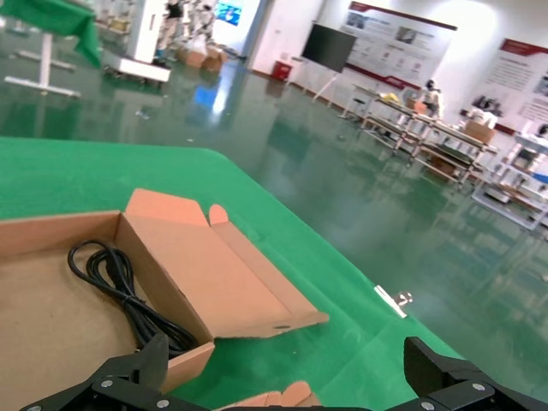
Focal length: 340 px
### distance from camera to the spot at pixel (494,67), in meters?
5.126 meters

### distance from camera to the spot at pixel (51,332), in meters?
0.344 meters

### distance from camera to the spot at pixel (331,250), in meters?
0.694 meters

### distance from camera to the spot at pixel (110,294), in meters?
0.400 meters

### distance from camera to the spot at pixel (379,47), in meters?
6.217 meters

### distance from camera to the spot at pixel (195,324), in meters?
0.364 meters

